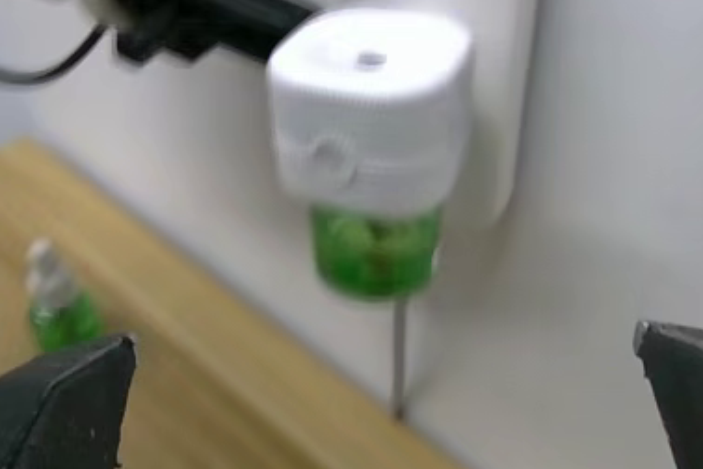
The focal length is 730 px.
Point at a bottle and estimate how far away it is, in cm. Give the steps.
Position in the image: (64, 319)
Edges: (30, 305), (79, 283)
Apparent size = √((79 - 30)² + (305 - 283)²) = 54 px
True size ≈ 3.3 cm
Depth = focal length · true size / apparent size = 730 · 3.3 / 54 = 44.6 cm
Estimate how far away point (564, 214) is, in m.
0.276
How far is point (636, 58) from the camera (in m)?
0.226
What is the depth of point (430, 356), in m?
0.389
